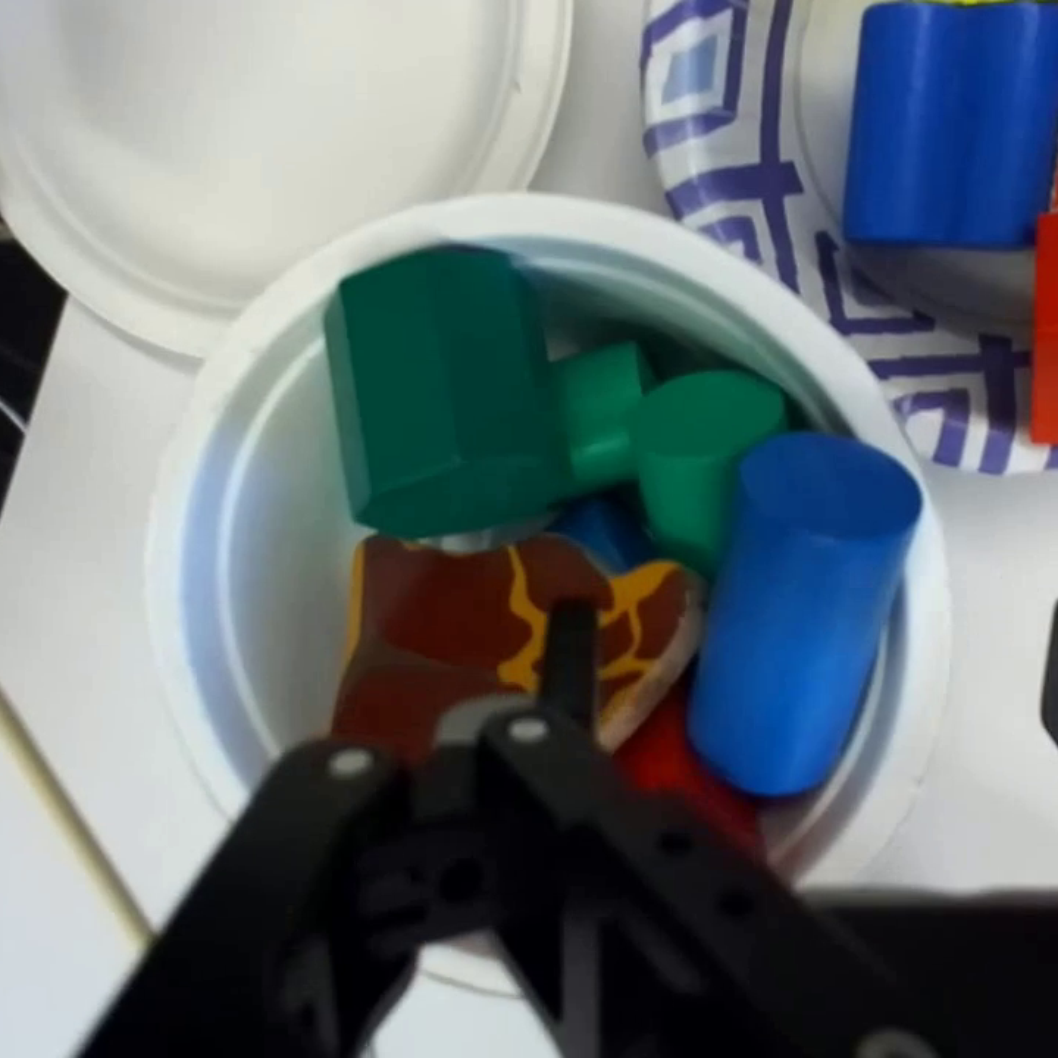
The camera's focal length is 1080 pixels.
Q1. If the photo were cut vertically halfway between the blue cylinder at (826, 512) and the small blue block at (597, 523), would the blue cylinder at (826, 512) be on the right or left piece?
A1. Right

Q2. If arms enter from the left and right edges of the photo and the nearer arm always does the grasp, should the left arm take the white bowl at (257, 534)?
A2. Yes

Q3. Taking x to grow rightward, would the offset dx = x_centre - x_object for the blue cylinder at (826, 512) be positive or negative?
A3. Negative

